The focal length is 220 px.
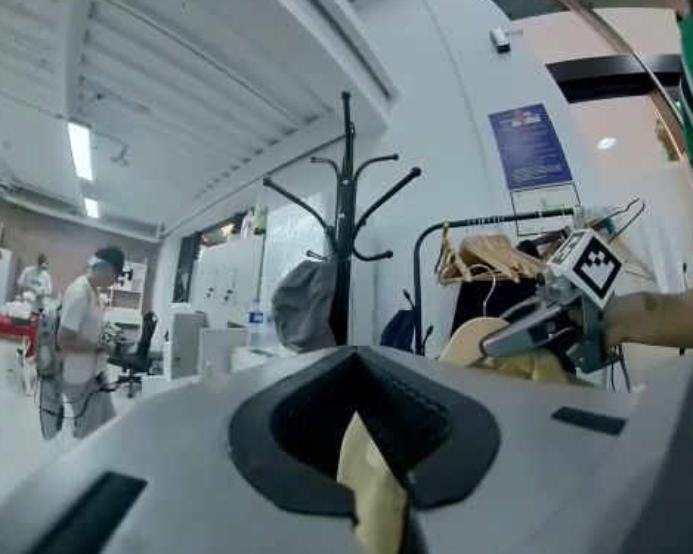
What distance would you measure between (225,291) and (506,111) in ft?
6.173

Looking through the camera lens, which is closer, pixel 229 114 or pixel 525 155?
pixel 525 155

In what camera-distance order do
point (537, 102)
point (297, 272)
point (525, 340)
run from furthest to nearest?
point (537, 102) > point (297, 272) > point (525, 340)

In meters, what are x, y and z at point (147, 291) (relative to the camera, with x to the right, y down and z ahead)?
(-4.302, 0.484, 3.952)

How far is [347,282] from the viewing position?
1.684 ft

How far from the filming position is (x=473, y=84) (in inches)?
35.02

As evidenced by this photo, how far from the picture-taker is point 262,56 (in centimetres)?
93.7

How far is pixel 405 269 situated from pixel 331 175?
91.2cm

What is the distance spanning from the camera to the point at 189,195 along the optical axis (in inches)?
117.76

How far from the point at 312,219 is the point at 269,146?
1579 millimetres

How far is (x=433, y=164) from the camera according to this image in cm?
104.9

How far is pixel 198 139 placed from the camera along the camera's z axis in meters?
1.703

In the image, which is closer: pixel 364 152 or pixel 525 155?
pixel 525 155

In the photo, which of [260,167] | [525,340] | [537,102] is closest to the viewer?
[525,340]

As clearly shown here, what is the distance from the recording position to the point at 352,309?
0.962 m

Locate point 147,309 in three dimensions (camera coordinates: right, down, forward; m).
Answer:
(-4.271, 0.864, 3.934)

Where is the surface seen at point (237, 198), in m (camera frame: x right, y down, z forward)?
(-1.393, -0.955, 2.528)

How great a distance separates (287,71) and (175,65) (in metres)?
0.813

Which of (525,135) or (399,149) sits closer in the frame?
(525,135)

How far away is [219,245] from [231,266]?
0.938 feet

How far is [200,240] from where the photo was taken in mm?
3720

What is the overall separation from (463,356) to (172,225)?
514.4 centimetres

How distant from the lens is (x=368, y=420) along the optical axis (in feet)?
0.342
